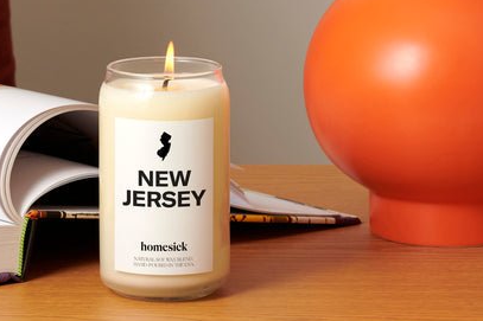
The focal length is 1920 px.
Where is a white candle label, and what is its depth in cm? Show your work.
Pixel: (164, 196)
Opposite edges: (164, 121), (164, 275)
Size in pixels = 275 − 121 = 154 px
Actual size ≈ 8.8 cm
Distance = focal length × actual size ÷ size in pixels = 1920 × 8.8 ÷ 154 = 109.7 cm
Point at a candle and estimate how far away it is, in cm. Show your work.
Pixel: (164, 178)
Opposite edges: (164, 299), (171, 43)
Size in pixels = √((171 − 164)² + (299 − 43)²) = 256 px
Actual size ≈ 14.7 cm
Distance = focal length × actual size ÷ size in pixels = 1920 × 14.7 ÷ 256 = 110.2 cm
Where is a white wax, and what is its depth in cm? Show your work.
Pixel: (166, 110)
Opposite edges: (166, 297), (169, 84)
Size in pixels = √((169 − 166)² + (297 − 84)²) = 213 px
Actual size ≈ 12.3 cm
Distance = focal length × actual size ÷ size in pixels = 1920 × 12.3 ÷ 213 = 110.9 cm
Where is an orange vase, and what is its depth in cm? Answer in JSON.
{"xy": [447, 63], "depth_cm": 117.8}
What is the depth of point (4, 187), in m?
1.149
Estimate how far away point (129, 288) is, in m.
1.117
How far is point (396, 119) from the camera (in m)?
1.189
